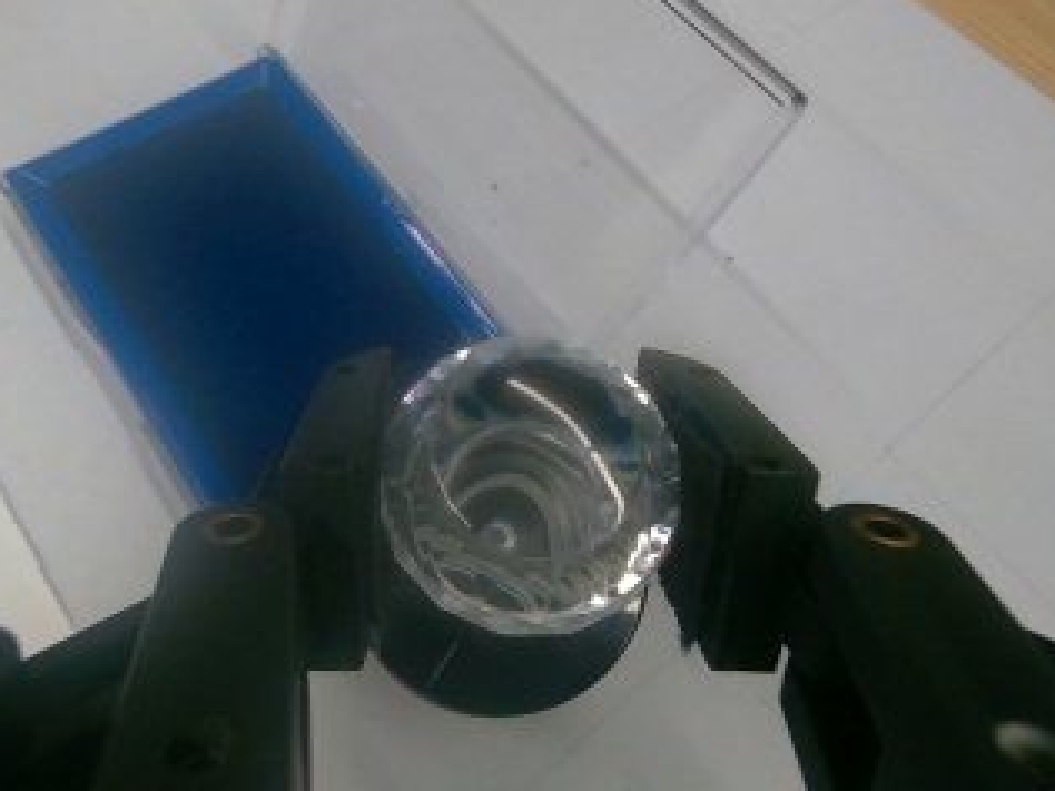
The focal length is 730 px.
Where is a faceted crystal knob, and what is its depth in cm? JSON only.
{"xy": [529, 485], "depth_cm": 8.7}
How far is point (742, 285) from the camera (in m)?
0.212
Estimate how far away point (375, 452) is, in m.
0.084
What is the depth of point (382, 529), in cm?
8.4
